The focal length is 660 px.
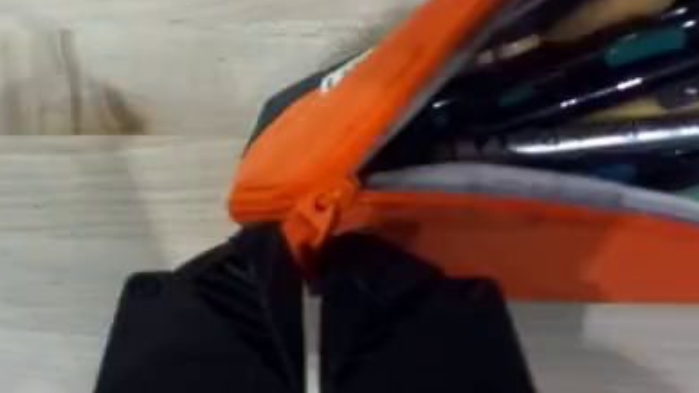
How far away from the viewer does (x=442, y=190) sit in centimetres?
18.9

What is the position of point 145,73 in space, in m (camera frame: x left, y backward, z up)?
(0.087, -0.274, 0.053)

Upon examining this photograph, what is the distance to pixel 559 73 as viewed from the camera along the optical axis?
0.210 meters

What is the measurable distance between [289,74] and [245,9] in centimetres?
3.2

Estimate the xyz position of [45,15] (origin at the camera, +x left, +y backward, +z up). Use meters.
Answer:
(0.132, -0.278, 0.079)

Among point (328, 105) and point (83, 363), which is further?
point (83, 363)

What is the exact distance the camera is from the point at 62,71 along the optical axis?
28.0cm

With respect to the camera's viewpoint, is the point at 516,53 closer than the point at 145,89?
Yes

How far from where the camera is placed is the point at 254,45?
26.5 centimetres

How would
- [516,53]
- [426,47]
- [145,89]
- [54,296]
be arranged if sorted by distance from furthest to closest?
[54,296] > [145,89] > [516,53] > [426,47]

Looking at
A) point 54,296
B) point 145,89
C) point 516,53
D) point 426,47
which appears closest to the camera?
point 426,47

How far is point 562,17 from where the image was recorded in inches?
8.30

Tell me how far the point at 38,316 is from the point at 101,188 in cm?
7.0

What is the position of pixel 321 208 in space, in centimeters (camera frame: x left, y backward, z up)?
(0.8, -18.6, -0.3)

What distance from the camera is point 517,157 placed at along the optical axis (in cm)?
21.5

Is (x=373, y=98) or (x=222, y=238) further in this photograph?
(x=222, y=238)

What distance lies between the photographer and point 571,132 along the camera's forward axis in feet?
0.693

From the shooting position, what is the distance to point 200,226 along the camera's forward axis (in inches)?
11.01

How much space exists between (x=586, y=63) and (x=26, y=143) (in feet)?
0.765

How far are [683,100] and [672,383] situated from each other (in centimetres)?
11.4

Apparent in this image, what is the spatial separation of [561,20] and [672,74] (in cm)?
3.7

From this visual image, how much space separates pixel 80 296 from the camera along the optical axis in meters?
0.294
